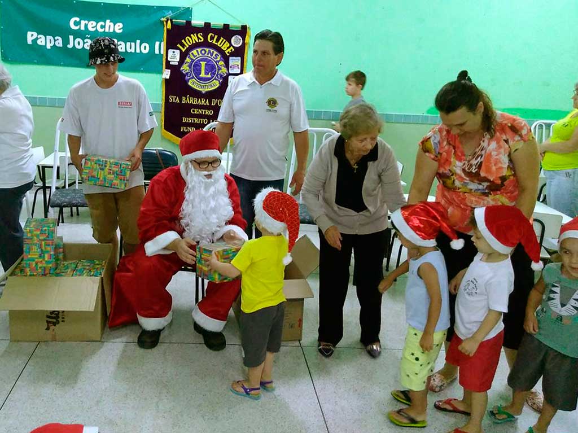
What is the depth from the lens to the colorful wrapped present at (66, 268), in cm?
283.8
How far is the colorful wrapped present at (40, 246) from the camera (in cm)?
264.1
